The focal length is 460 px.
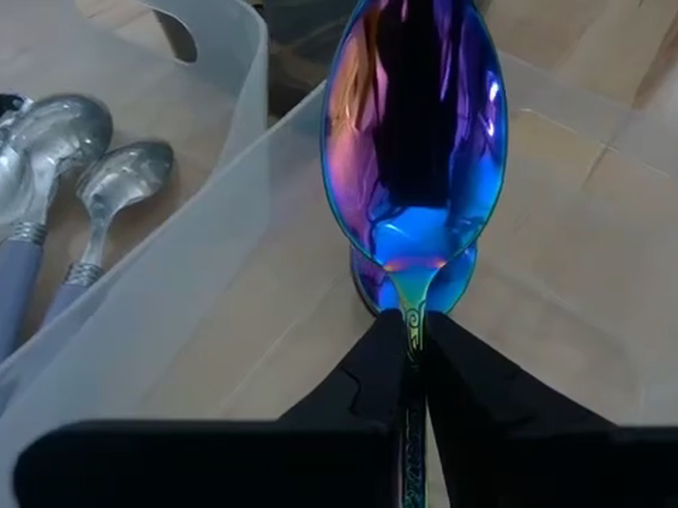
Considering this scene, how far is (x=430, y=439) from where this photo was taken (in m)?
0.150

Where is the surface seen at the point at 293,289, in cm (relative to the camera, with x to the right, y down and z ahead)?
(-1.7, 1.4, 18.1)

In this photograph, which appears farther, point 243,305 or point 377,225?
point 243,305

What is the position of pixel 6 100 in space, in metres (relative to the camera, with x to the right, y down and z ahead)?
(-0.139, -0.064, 0.203)

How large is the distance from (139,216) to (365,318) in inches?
4.11

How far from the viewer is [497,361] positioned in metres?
0.075

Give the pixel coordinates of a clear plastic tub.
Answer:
(565, 105)

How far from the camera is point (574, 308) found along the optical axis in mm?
177

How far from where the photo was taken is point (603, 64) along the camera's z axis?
0.261 metres

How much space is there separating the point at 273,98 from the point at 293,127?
18 mm

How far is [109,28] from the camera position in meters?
0.267

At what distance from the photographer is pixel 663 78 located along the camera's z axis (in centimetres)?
25.6

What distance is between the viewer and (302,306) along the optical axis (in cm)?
17.7

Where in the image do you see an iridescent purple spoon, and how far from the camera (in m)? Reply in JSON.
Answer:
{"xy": [414, 134], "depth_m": 0.099}

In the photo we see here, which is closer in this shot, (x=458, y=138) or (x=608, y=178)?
(x=458, y=138)

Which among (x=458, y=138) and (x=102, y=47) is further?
(x=102, y=47)

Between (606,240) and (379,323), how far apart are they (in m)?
0.150

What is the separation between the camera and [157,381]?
0.534 ft

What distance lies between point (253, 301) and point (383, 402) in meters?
0.122
